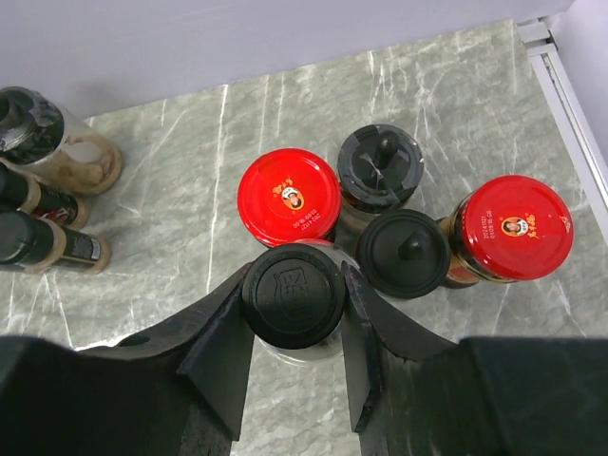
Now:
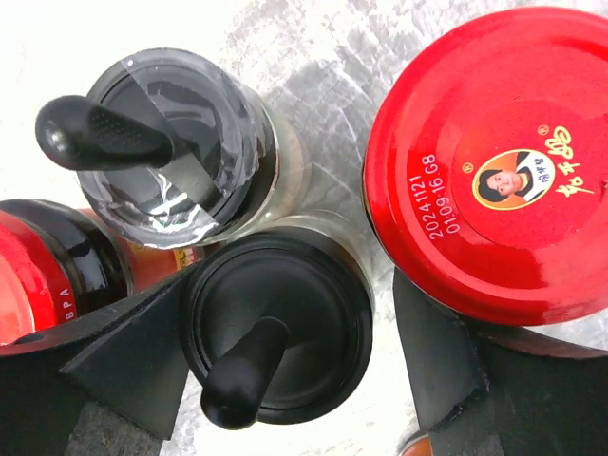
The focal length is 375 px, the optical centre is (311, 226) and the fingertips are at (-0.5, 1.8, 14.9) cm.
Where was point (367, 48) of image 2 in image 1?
[441, 161]
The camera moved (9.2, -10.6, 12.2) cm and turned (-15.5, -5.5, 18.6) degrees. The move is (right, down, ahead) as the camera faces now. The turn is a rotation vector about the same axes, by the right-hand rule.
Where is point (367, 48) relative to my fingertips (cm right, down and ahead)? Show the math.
Match in image 1: (441, 161)
Lens distortion: small
With the camera's turn undone = (441, 161) rotated by (15.5, 5.5, -18.6) degrees = (449, -7)
Parallax in x = 449 - 367 = 82 px
Pixels from centre = 449 - 311 = 138 px
Depth = (focal length × move right - pixels from centre × move ahead) / parallax = (375 × 9.2 - 138 × 12.2) / 82 = (3450 - 1683.6) / 82 = 1766.4 / 82 = 21.5 cm
Right of the camera = (x - centre x) × depth / focal length = (367 - 311) × 21.5 / 375 = 3.2 cm
Down from the camera = (y - centre y) × depth / focal length = (48 - 226) × 21.5 / 375 = -10.2 cm
Offset = (right, down, depth) - fingertips = (3.2, -10.2, 21.5) - (-0.5, 1.8, 14.9) = (3.7, -12.0, 6.6) cm
Between the fingers? no
